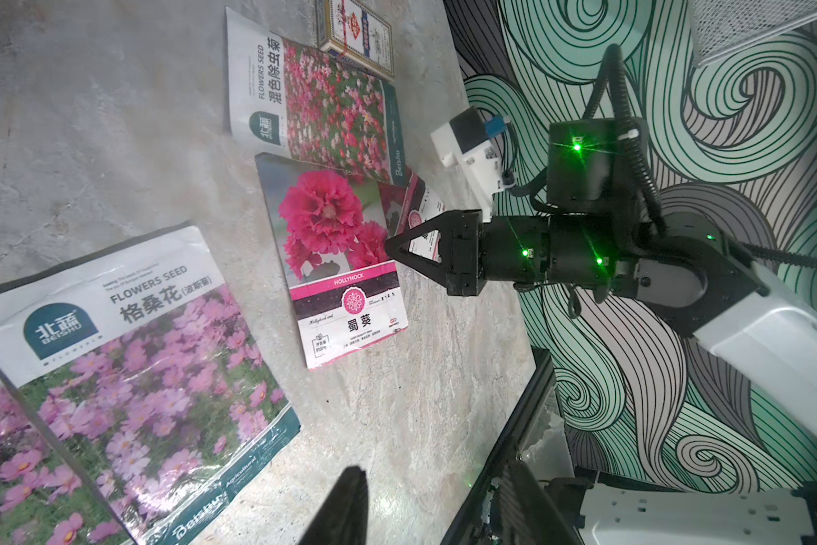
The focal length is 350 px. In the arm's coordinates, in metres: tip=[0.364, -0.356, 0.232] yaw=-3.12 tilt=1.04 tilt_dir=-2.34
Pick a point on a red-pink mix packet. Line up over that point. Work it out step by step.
Red-pink mix packet: pixel (318, 101)
Spot straight below the gripper: (178, 399)
Error right in the image ≈ 0.082 m
Error up in the image ≈ 0.243 m
Image right, in the arm's axes = (cos(yaw), sin(yaw)) = (cos(-3.12), sin(-3.12)) = (-1.000, -0.022)
Image up, in the arm's axes = (-sin(yaw), cos(yaw)) = (0.022, -1.000)
Move = error right × image right + error up × image up = 0.082 × (-1.000, -0.022) + 0.243 × (0.022, -1.000) = (-0.077, -0.245) m
Goal = tip + move = (0.364, -0.356) + (-0.077, -0.245) = (0.287, -0.601) m
Length of the move = √((-0.077)² + (-0.245)²) = 0.257 m
Already lined up (within 0.02 m)? 0.257 ≥ 0.02, so no
